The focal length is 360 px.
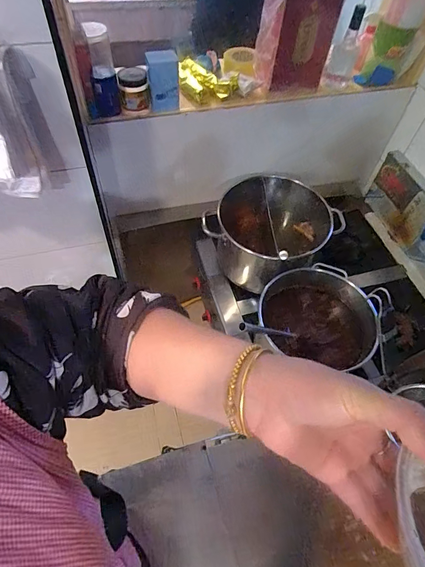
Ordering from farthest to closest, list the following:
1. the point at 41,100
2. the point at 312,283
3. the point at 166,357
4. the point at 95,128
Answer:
the point at 312,283
the point at 95,128
the point at 41,100
the point at 166,357

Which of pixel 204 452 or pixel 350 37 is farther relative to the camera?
pixel 350 37

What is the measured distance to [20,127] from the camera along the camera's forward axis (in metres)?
0.69

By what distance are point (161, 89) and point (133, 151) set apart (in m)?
0.19

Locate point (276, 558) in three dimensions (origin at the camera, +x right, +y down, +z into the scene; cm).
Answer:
(8.9, 38.5, 52.9)

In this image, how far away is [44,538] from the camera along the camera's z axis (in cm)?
22.4

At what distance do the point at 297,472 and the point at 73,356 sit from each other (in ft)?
1.43

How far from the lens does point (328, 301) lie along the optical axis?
1.05 m

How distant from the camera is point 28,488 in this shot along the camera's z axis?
23.2 cm

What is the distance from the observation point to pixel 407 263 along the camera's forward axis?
4.158 ft

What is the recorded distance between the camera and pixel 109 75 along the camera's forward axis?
0.88m

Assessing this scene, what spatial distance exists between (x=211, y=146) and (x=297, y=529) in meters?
1.01

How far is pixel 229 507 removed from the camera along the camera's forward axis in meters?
0.56

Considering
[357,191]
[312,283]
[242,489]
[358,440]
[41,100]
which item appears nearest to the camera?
[358,440]

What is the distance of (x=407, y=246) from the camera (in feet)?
4.09

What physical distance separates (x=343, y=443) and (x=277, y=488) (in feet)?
1.20

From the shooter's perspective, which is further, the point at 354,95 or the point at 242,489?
the point at 354,95

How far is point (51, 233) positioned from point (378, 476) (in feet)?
3.23

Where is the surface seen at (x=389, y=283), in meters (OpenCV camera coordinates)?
(0.619, -0.001, 1.294)

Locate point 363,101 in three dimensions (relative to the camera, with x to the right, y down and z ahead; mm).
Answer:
(465, -565, 1119)

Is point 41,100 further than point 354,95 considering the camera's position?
No

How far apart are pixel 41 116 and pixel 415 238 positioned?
3.778 ft

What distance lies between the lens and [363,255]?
1.33 metres
